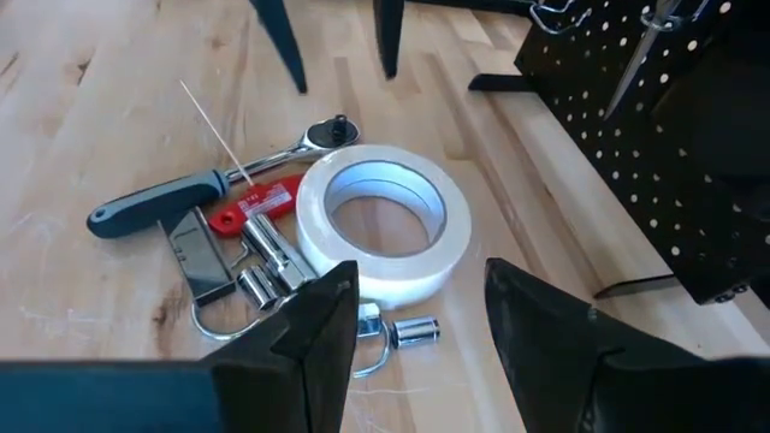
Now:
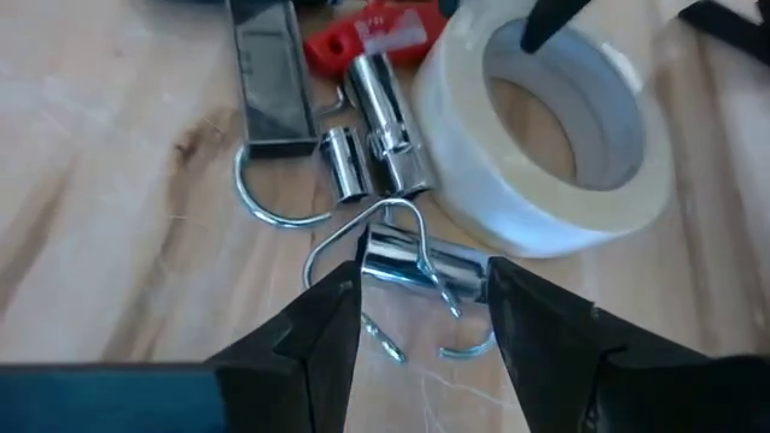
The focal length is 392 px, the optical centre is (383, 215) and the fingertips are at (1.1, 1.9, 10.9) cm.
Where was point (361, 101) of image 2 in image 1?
[256, 246]
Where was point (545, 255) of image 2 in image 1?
[416, 301]
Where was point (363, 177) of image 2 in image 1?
[269, 290]
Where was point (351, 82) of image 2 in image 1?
[247, 237]
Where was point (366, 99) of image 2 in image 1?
[258, 244]
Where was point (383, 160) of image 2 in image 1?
[278, 275]
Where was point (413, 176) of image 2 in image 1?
[298, 277]
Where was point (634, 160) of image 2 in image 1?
[442, 219]
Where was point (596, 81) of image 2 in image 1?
[406, 179]
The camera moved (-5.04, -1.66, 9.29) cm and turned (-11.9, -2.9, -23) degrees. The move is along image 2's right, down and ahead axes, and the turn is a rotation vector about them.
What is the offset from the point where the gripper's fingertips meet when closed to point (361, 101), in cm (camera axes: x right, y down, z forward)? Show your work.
Same point in image 1: (256, 246)
Lens distortion: small
Corrected for the turn = (256, 246) rotated by (11.9, 2.9, 23) degrees = (289, 118)
Parallax in x = 289 - 361 = -72 px
Pixels from centre = 289 - 383 = -94 px
Depth = (focal length * move right - pixels from centre * move ahead) / parallax = (392 * (-5.04) - (-94) * 9.29) / (-72) = (-1975.68 - (-873.26)) / (-72) = -1102.42 / (-72) = 15.3 cm
Right of the camera = (x - centre x) * depth / focal length = (361 - 383) * 15.3 / 392 = -0.9 cm
Down from the camera = (y - centre y) * depth / focal length = (101 - 215) * 15.3 / 392 = -4.4 cm
From the fingertips = (right, down, depth) - fingertips = (-0.9, -4.4, 15.3) - (1.1, 1.9, 10.9) = (-2.0, -6.3, 4.4) cm
Would the fingertips close on that exact spot? no
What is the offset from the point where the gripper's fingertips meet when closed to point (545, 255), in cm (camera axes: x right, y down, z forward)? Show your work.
Same point in image 1: (416, 301)
Lens distortion: small
Corrected for the turn = (416, 301) rotated by (11.9, 2.9, 23) degrees = (415, 230)
Parallax in x = 415 - 545 = -130 px
Pixels from centre = 415 - 383 = 32 px
Depth = (focal length * move right - pixels from centre * move ahead) / parallax = (392 * (-5.04) - 32 * 9.29) / (-130) = (-1975.68 - 297.28) / (-130) = -2272.96 / (-130) = 17.5 cm
Right of the camera = (x - centre x) * depth / focal length = (545 - 383) * 17.5 / 392 = 7.2 cm
Down from the camera = (y - centre y) * depth / focal length = (255 - 215) * 17.5 / 392 = 1.8 cm
From the fingertips = (right, down, depth) - fingertips = (7.2, 1.8, 17.5) - (1.1, 1.9, 10.9) = (6.1, -0.1, 6.6) cm
Would the fingertips close on that exact spot? no
